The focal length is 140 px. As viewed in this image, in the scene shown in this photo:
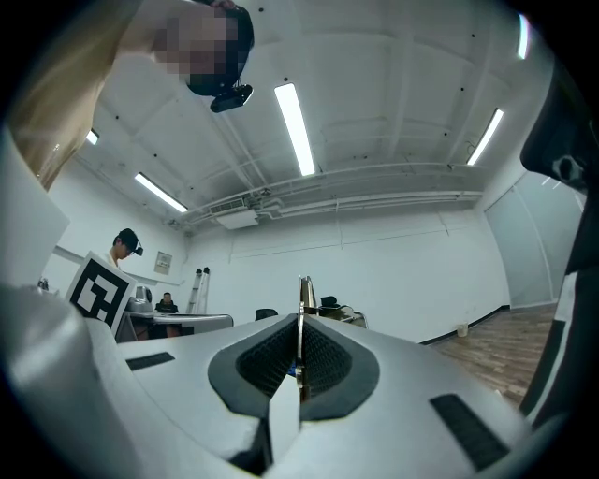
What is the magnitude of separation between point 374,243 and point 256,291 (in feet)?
8.12

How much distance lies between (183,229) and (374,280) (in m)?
4.80

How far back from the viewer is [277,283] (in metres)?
2.62

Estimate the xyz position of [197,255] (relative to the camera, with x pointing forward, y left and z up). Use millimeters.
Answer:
(3271, 2718, -321)

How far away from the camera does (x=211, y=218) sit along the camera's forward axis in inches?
117.64

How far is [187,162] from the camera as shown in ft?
6.39

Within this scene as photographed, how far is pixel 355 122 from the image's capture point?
1829 millimetres

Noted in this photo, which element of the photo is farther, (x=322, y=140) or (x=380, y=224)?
(x=380, y=224)

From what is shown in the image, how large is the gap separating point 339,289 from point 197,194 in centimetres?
357.0

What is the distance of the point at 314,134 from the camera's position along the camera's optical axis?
2.04 m

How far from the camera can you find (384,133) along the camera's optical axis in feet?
6.37

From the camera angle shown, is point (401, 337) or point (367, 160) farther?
point (367, 160)

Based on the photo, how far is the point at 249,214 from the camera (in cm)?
268.0

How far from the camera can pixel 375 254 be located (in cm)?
243.3

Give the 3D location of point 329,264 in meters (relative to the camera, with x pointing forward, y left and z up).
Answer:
(2.563, -0.555, -0.381)

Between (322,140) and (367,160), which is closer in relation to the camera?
(322,140)

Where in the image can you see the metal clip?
(305, 294)

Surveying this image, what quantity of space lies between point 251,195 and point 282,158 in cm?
95.3
